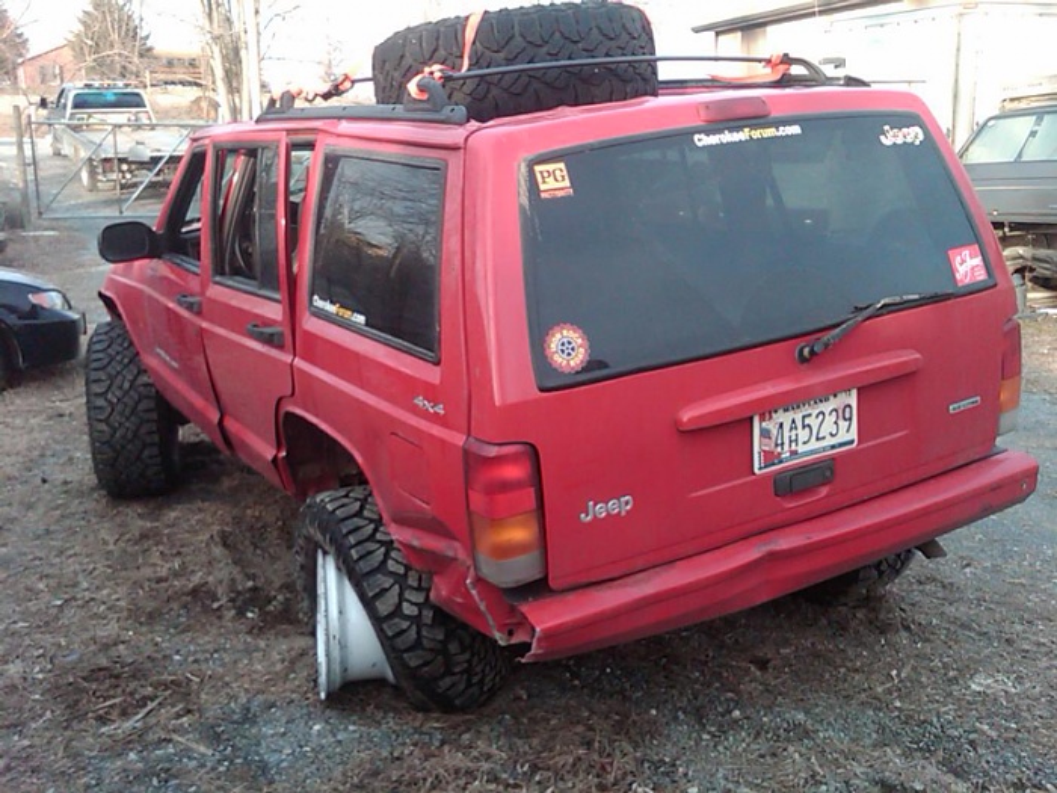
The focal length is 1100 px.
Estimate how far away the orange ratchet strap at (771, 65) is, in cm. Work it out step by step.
Endpoints: (711, 79), (786, 53)
Actual size: about 27.2 cm
Size in the image = sqrt((786 - 711)^2 + (79 - 53)^2) = 79 px
Distance from the camera = focal length * actual size / size in the image = 1100 * 27.2 / 79 = 378.7 cm
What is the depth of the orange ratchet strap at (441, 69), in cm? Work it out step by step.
Endpoints: (485, 10), (409, 96)
Actual size: about 34.3 cm
Size in the image = sqrt((485 - 409)^2 + (96 - 10)^2) = 115 px
Distance from the camera = focal length * actual size / size in the image = 1100 * 34.3 / 115 = 328.1 cm
